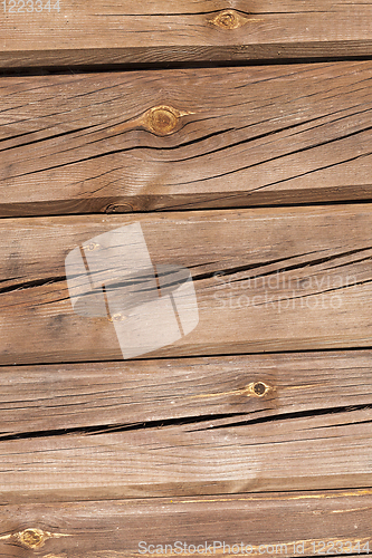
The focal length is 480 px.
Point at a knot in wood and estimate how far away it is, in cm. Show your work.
Location: (229, 20)
Edges: (211, 20), (247, 20)
Span in pixels = 247 - 211 = 36 px
True span ≈ 3.7 cm
Depth = focal length * true span / span in pixels = 480 * 3.7 / 36 = 49.3 cm
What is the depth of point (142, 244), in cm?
51.0
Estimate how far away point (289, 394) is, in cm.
52.0
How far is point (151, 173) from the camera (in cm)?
50.8
